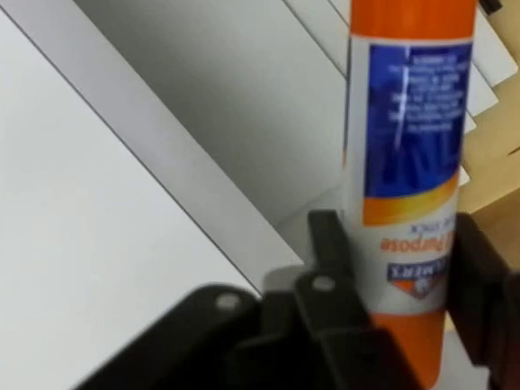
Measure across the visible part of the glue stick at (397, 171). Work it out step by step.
Real size ≈ 2.5 cm
Opposite edges: (343, 169), (460, 174)
Size in pixels = √((460 - 343)² + (174 - 169)²) = 117 px
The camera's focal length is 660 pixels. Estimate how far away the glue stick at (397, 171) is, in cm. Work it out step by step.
Distance from the camera = focal length · real size / size in pixels = 660 · 2.5 / 117 = 14.1 cm
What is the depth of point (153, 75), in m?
0.367
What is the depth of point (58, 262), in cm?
28.0
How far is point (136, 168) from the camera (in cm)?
24.6
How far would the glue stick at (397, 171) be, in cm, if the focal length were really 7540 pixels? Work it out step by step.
Distance from the camera = focal length · real size / size in pixels = 7540 · 2.5 / 117 = 161.1 cm
